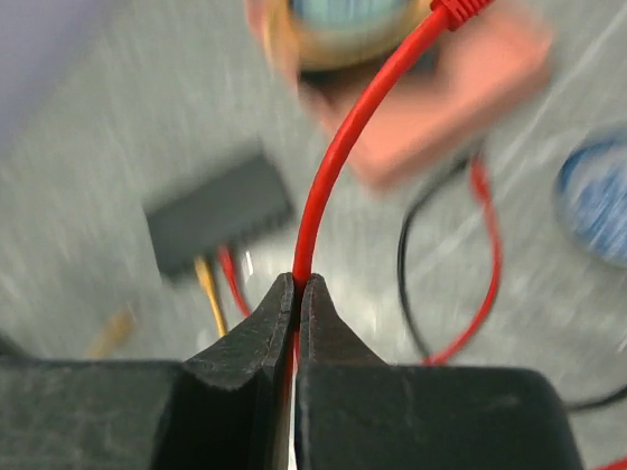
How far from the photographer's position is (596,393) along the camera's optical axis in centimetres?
33.5

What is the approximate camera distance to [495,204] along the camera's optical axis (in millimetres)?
412

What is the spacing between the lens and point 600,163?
37.2 cm

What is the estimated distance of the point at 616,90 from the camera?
418 millimetres

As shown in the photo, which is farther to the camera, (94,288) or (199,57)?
(199,57)

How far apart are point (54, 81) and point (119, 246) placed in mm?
359

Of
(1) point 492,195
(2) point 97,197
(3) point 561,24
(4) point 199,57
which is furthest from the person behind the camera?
(4) point 199,57

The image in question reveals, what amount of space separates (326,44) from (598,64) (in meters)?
0.273

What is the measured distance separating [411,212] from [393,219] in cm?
1.9

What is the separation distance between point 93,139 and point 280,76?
0.931 ft

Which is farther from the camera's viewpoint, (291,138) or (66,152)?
(66,152)

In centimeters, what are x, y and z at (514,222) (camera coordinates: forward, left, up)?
(40.1, -18.4, 1.2)

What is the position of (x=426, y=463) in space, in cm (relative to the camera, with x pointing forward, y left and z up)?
(3.0, -0.8, -1.5)

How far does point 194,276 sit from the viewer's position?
0.482 m

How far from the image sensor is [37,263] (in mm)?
562

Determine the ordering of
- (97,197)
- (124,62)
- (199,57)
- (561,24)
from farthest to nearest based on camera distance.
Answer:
(124,62) > (199,57) > (97,197) > (561,24)

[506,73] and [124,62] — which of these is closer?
[506,73]

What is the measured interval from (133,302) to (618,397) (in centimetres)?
46.6

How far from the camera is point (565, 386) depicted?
34.3 centimetres

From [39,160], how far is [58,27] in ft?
0.864

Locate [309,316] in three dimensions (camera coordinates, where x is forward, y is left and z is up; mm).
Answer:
(103, 1, -19)

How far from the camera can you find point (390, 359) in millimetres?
390

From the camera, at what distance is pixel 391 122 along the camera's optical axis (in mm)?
462
